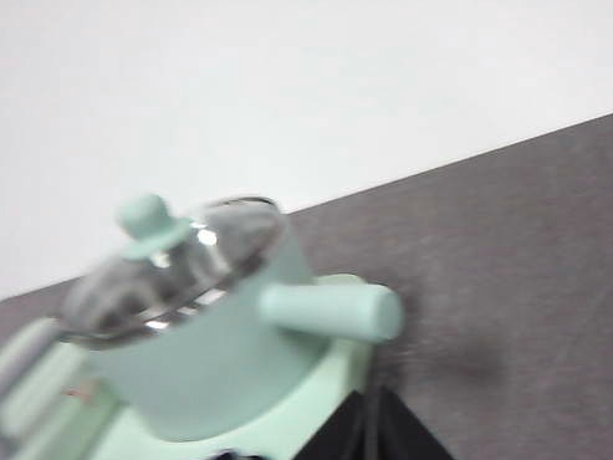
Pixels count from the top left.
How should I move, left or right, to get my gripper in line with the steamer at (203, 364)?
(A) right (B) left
B
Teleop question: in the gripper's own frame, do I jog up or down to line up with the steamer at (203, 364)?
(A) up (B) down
B
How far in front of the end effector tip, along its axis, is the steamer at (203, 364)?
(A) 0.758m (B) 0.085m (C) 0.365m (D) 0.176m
D
